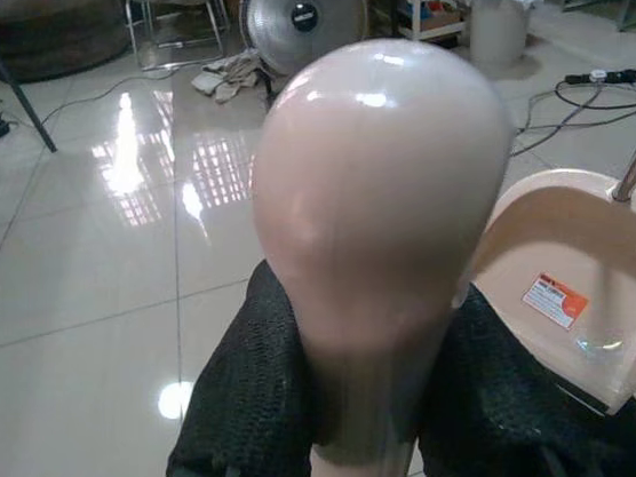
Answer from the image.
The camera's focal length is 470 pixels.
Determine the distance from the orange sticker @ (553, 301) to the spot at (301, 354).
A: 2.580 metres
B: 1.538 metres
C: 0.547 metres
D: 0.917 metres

C

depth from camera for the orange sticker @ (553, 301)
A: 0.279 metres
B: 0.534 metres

B

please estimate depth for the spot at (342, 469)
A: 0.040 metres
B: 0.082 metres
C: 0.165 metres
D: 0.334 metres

B

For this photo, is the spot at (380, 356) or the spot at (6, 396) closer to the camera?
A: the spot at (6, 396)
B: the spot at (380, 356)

B

